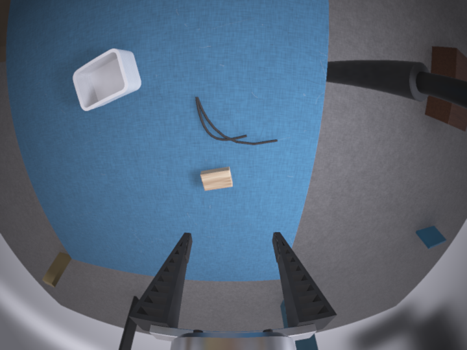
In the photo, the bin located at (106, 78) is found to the left of the gripper.
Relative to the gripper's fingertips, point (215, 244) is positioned 1.7 inches left, 9.6 inches down and 8.5 inches forward.
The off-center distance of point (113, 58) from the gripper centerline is 7.8 inches left.
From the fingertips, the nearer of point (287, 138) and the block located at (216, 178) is the block located at (216, 178).
